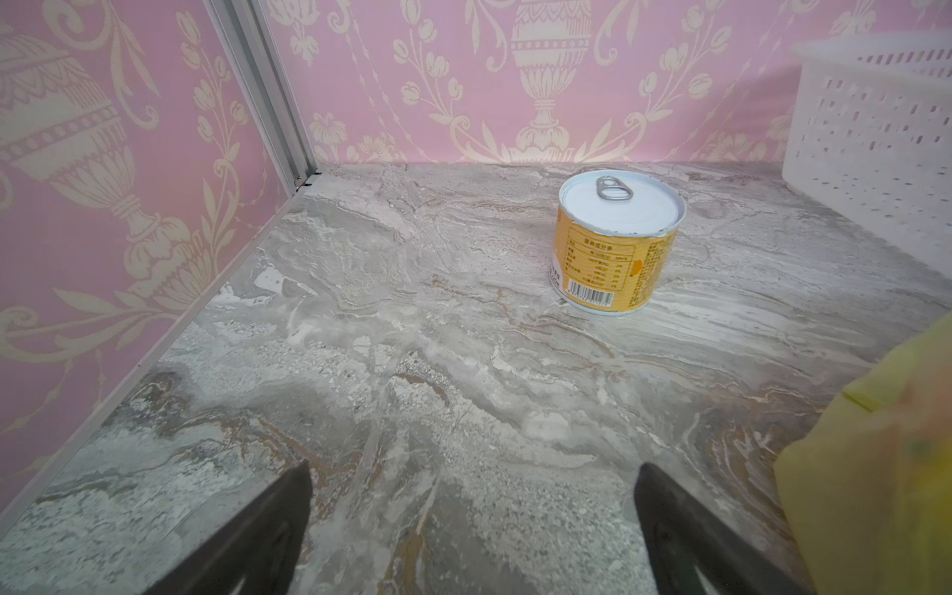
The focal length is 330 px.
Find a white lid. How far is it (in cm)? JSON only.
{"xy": [649, 213], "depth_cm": 20.1}
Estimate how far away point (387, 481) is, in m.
0.161
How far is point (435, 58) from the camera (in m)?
0.372
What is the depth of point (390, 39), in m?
0.365
